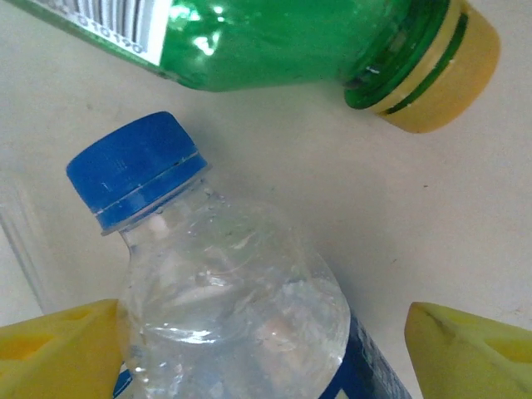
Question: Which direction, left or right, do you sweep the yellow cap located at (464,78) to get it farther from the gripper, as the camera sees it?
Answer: Right

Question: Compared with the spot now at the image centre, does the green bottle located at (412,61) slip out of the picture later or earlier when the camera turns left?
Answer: Earlier

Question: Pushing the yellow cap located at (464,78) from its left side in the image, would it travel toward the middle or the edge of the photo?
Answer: The edge

